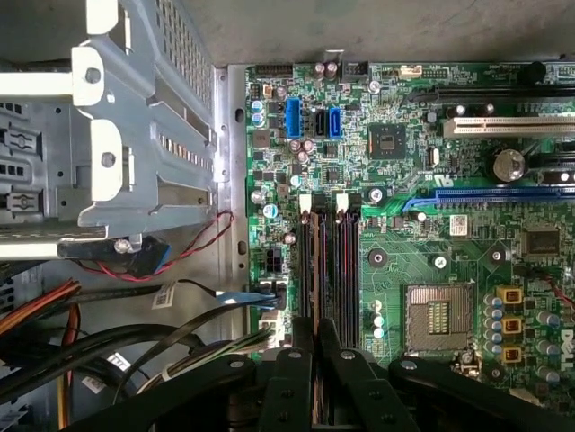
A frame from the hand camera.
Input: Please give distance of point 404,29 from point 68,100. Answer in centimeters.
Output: The estimated distance from point 68,100 to point 404,29 is 16.5 cm.
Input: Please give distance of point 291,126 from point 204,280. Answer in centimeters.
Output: The estimated distance from point 204,280 to point 291,126 is 11.3 cm.
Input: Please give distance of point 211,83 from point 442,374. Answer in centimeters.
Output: The estimated distance from point 442,374 to point 211,83 is 19.1 cm.
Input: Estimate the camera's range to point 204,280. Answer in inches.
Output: The distance from the camera to point 204,280 is 9.1 in.
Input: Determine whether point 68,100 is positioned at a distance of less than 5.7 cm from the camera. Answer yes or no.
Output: no
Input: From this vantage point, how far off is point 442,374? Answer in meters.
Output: The range from the camera to point 442,374 is 0.099 m.
